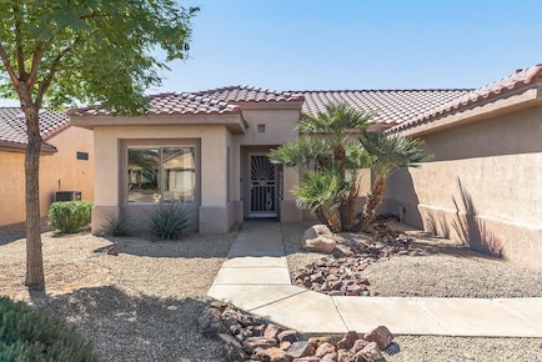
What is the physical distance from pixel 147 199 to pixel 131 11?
310 inches

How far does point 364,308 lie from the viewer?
229 inches

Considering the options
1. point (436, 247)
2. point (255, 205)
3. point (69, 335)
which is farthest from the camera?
point (255, 205)

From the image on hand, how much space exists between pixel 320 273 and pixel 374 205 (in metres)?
4.40

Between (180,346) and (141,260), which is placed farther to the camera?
(141,260)

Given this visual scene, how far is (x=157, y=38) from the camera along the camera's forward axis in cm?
561

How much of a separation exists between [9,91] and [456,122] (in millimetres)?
10649

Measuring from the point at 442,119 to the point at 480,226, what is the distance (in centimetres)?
305

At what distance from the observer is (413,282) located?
6.84 m

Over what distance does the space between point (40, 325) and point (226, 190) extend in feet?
32.8

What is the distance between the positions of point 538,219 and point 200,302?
266 inches

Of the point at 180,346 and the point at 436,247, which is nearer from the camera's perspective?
the point at 180,346

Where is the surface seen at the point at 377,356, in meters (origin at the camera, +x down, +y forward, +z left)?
(2.01, 4.31, -1.22)

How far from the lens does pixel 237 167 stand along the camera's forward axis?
48.0 feet

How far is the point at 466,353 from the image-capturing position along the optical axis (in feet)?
14.7

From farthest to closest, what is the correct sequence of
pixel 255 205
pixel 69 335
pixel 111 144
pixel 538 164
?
pixel 255 205, pixel 111 144, pixel 538 164, pixel 69 335

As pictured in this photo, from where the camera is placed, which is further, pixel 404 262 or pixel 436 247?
pixel 436 247

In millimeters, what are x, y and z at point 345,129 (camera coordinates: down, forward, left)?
(-1532, 10937, -2172)

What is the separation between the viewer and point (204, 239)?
1115 centimetres

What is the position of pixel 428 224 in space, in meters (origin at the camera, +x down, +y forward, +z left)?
(1.42, 12.49, -5.23)

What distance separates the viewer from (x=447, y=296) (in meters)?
6.42

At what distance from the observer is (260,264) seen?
836 centimetres

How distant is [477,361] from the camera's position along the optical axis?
4.30 m
